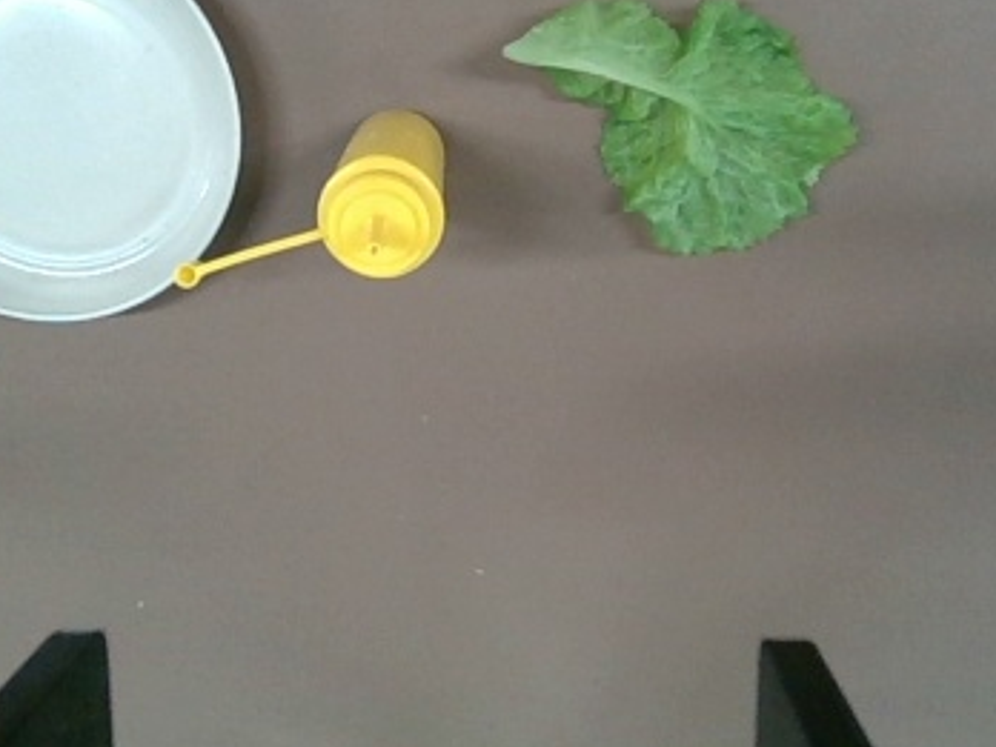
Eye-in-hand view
To close the gap between the yellow plastic squeeze bottle located at <384, 193> and the lettuce by moving only the lettuce, which way should the arm slide it in the image, right or left?
left

If this photo were printed on thin paper and viewed from the front, which side would the lettuce be on, right or left?
right

